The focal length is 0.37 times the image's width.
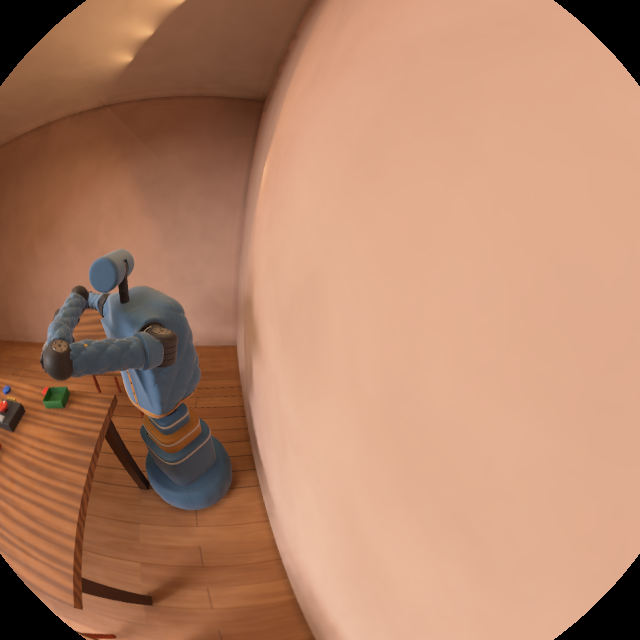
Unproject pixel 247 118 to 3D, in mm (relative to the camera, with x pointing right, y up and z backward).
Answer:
(-741, 2058, -1748)

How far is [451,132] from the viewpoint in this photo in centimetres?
10.2

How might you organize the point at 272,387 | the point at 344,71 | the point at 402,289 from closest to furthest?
the point at 402,289, the point at 344,71, the point at 272,387

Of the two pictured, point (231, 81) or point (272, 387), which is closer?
point (272, 387)

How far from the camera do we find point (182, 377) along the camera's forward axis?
0.773m

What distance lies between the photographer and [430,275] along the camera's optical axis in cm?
13.7

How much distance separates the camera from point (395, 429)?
164 millimetres

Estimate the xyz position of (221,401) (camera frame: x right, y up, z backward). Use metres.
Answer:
(-0.862, -0.713, -1.886)

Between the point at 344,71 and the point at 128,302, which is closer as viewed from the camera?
the point at 344,71

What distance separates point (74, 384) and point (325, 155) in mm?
2835

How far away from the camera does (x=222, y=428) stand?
5.308 ft

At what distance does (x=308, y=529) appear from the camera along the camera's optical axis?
364mm

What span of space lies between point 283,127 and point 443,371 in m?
0.833

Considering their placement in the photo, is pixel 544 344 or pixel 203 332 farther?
pixel 203 332

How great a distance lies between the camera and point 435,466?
12.2 centimetres

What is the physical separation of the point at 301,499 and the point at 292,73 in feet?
4.405

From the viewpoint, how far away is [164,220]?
1.918 metres

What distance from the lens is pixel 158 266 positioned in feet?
6.827

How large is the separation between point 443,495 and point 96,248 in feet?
10.111

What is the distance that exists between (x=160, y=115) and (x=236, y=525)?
3.465 meters

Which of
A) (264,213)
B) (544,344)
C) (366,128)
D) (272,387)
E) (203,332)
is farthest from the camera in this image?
(203,332)

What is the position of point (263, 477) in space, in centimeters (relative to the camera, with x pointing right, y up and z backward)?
(-28.6, -79.6, -100.3)

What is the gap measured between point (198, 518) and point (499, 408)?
1.587 m
